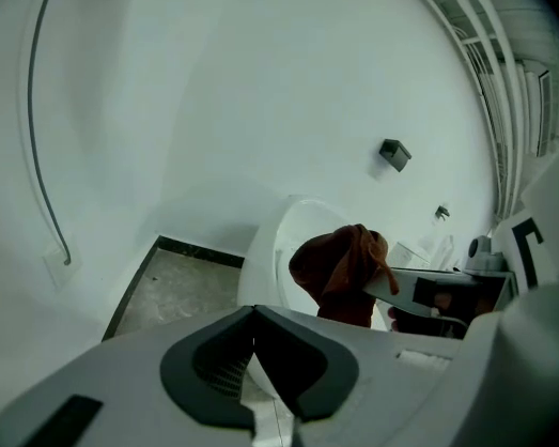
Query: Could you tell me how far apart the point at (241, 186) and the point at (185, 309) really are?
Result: 0.628 metres
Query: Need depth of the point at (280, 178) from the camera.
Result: 0.795 metres
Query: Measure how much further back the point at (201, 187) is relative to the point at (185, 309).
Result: 0.138 metres
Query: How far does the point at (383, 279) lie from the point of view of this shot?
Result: 0.132 metres
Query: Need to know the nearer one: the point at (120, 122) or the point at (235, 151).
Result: The point at (120, 122)
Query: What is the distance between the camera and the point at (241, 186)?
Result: 0.762 metres
